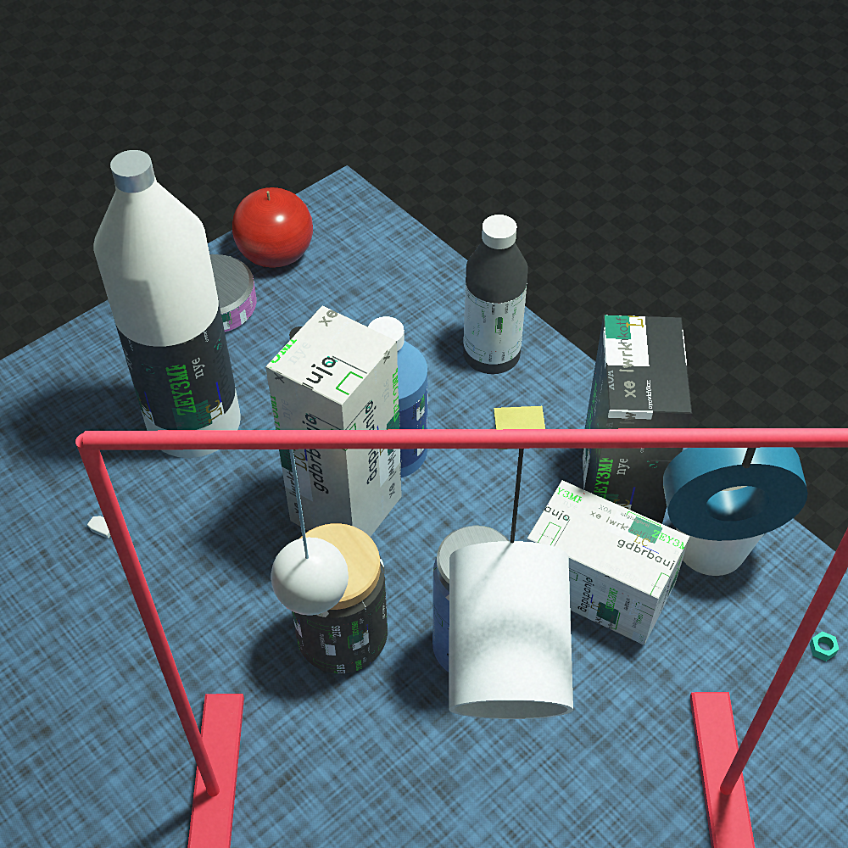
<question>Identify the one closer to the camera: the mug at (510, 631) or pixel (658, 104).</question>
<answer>The mug at (510, 631).</answer>
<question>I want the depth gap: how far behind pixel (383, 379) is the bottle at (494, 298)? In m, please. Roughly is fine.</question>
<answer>0.16 meters.</answer>
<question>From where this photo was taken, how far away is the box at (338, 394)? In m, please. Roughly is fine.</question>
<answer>0.91 meters.</answer>
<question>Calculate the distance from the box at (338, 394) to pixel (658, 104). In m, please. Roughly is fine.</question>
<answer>2.00 meters.</answer>
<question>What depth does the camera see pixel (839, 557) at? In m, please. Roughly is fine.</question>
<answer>0.66 meters.</answer>
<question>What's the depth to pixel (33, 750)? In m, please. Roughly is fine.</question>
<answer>0.96 meters.</answer>
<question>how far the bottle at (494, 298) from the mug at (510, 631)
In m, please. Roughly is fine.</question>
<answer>0.53 meters.</answer>
